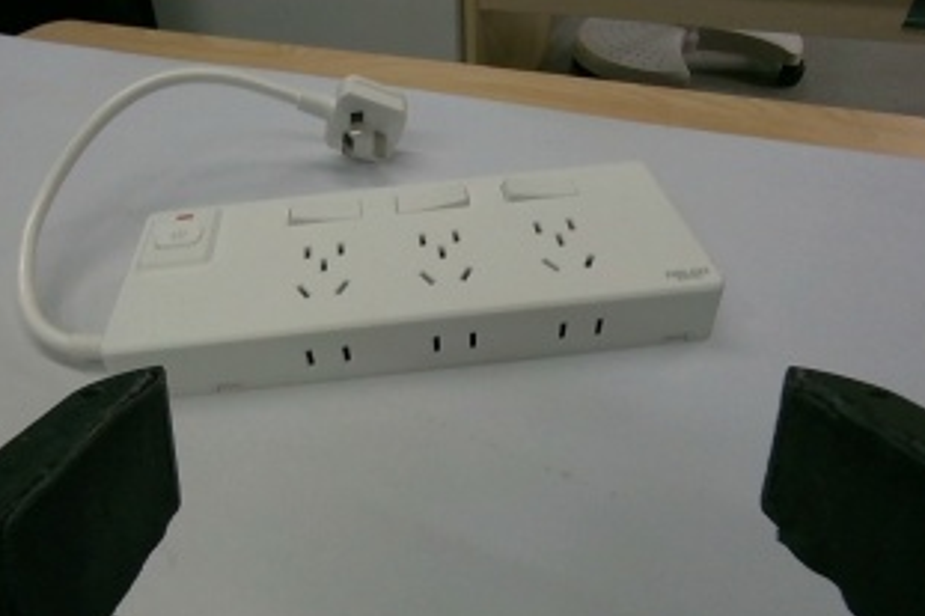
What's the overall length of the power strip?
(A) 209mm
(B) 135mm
A

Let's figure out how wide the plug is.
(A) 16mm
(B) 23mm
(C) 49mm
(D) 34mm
D

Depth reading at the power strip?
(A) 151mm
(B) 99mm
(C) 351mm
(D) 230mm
D

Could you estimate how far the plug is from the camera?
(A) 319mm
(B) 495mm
A

